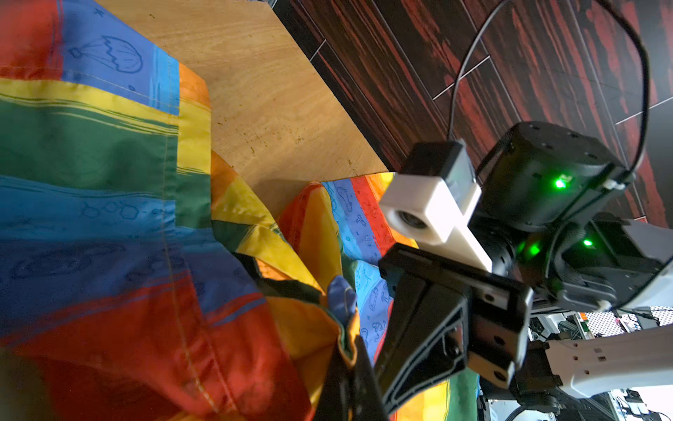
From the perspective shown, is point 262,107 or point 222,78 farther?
point 262,107

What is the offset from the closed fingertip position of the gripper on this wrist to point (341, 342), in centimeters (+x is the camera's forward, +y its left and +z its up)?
(-1.4, 0.0, 0.8)

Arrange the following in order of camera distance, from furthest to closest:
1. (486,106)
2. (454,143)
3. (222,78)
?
(486,106) > (222,78) > (454,143)

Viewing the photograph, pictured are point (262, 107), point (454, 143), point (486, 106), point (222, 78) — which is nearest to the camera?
point (454, 143)

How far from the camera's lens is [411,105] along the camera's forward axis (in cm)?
50.3

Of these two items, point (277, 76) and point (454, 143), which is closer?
point (454, 143)

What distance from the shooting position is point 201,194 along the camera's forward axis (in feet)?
0.627

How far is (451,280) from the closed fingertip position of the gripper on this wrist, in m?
0.093

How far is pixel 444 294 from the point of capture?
150 millimetres

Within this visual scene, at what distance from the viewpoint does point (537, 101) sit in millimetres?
438

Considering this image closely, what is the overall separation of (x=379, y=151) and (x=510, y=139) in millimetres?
427

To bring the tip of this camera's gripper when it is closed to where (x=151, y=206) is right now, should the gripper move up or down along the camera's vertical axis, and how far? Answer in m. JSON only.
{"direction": "up", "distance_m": 0.054}

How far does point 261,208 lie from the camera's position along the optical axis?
0.208 meters

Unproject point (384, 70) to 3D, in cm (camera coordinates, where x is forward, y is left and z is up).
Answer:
(48.0, -8.6, 27.1)

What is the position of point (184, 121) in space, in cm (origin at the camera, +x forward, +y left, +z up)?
(20.0, 13.4, 7.2)

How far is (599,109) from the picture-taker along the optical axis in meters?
0.419

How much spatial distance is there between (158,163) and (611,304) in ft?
1.224

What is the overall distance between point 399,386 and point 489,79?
1.666ft

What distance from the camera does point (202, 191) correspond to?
19.3 cm

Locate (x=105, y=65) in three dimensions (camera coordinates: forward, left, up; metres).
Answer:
(0.162, 0.164, 0.095)

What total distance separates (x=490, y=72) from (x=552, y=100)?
0.403 ft

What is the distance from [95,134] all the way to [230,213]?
3.68 inches

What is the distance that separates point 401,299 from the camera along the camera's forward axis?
0.161m

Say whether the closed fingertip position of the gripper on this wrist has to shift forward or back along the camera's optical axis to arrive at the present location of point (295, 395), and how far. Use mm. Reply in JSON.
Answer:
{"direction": "back", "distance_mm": 31}

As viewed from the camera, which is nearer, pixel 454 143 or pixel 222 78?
pixel 454 143

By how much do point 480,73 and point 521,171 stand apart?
0.378 m

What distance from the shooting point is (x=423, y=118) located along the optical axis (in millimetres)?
510
